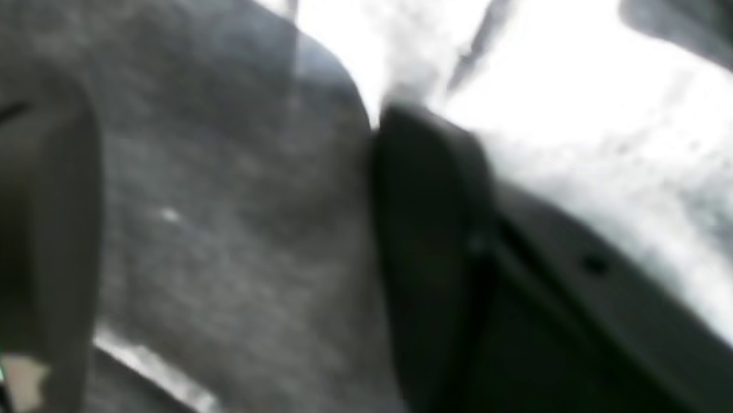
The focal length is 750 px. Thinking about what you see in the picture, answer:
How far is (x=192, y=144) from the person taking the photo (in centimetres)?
10.8

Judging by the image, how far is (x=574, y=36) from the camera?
0.369 ft

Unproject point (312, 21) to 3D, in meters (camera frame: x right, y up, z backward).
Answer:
(-0.008, 0.027, -0.110)

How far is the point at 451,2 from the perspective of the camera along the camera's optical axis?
109mm

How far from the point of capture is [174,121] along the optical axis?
0.11m

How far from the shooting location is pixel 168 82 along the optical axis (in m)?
0.11

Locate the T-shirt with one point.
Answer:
[231,247]

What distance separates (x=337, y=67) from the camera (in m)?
0.11

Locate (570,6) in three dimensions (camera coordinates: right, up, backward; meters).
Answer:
(0.028, 0.028, -0.112)

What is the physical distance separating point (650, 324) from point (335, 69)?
55mm

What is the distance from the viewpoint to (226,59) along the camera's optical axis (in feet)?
0.35

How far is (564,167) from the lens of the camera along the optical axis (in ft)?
0.37
